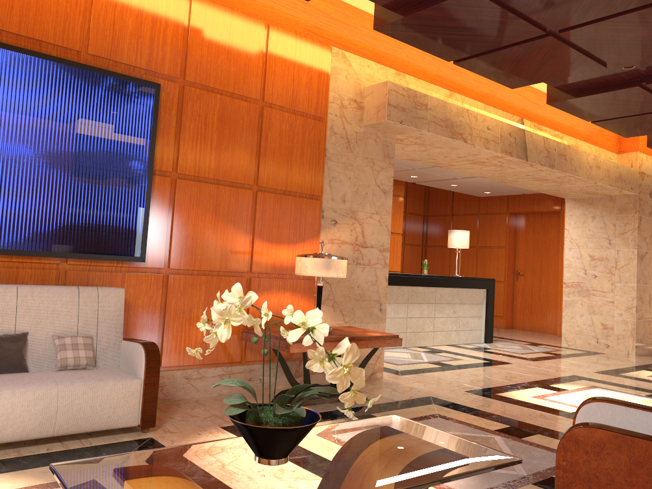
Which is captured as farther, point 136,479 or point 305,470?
point 305,470

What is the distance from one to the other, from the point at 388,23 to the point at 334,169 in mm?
1643

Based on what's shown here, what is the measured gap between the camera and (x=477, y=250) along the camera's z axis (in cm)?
1388

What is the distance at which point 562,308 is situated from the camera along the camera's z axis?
35.3ft

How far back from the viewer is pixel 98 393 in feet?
12.1

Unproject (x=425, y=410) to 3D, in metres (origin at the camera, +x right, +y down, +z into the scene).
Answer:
(0.86, 1.43, 5.05)

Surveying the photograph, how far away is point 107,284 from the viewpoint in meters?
4.45

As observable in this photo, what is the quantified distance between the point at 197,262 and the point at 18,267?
4.48 ft

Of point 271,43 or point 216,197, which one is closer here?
point 216,197

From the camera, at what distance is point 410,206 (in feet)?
48.5

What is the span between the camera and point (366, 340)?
4.99 m

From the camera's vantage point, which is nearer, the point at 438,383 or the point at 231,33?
the point at 231,33

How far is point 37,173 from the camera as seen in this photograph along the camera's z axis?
13.4ft

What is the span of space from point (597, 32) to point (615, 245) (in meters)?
6.28

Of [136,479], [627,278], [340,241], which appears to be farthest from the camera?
[627,278]

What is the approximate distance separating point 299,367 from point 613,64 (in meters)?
4.21

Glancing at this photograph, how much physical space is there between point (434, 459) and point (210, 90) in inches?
150

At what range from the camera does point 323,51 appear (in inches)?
228

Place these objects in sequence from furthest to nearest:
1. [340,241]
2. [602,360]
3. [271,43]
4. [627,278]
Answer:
[627,278], [602,360], [340,241], [271,43]

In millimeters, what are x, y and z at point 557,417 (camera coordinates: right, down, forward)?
(2020, 1505, 5082)

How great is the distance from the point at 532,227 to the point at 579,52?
8.43 meters

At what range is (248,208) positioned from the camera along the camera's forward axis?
17.2 feet

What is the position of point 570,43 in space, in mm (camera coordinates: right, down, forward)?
(2195, -1801, 5085)
